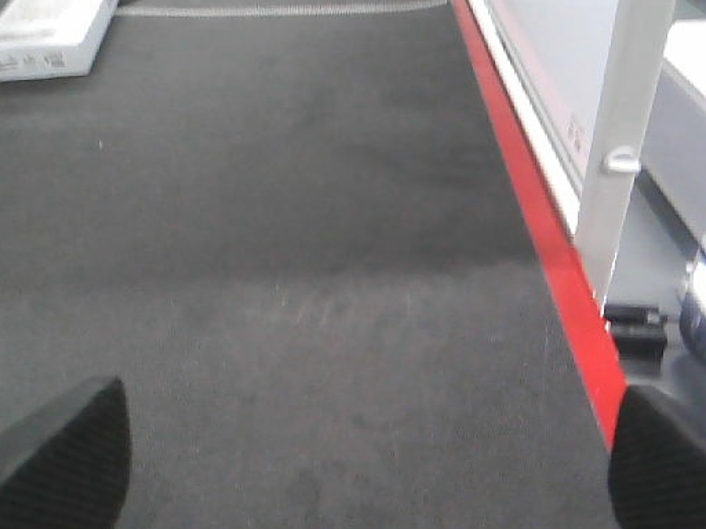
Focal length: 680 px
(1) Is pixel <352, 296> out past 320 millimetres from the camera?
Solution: yes
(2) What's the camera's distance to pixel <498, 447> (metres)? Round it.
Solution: 0.44 metres
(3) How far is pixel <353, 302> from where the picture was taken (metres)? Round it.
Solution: 0.56 metres
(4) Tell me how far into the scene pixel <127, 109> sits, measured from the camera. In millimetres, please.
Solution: 874 millimetres
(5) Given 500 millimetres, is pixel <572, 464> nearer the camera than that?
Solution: yes
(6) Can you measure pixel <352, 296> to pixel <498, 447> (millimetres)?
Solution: 182 millimetres
